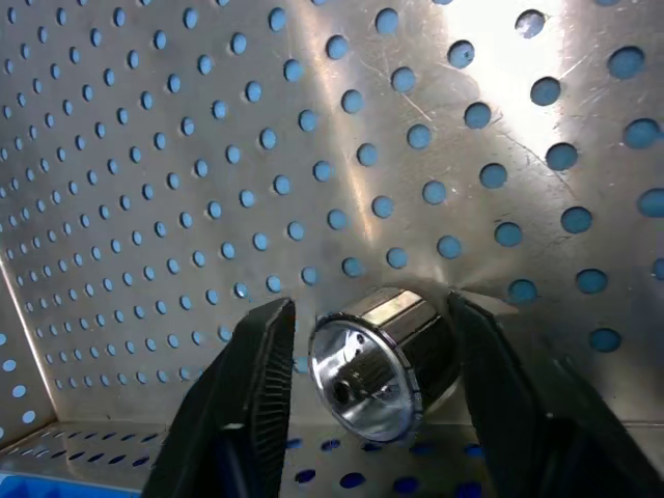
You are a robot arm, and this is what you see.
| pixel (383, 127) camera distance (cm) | 11.8 |
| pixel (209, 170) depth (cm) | 15.3 |
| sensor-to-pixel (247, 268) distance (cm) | 15.4 |
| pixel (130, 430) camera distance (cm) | 20.1 |
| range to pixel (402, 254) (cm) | 12.2 |
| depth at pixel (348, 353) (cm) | 11.0 |
